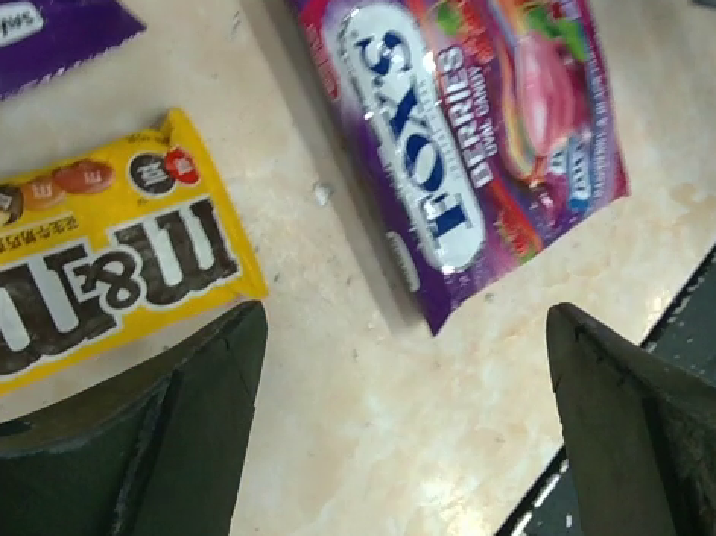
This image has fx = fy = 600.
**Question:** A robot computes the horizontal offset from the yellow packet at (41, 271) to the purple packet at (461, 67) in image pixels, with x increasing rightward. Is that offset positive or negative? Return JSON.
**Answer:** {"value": "positive"}

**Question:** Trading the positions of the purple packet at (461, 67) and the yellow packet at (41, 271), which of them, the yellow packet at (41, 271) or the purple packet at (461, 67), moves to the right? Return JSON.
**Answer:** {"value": "the yellow packet"}

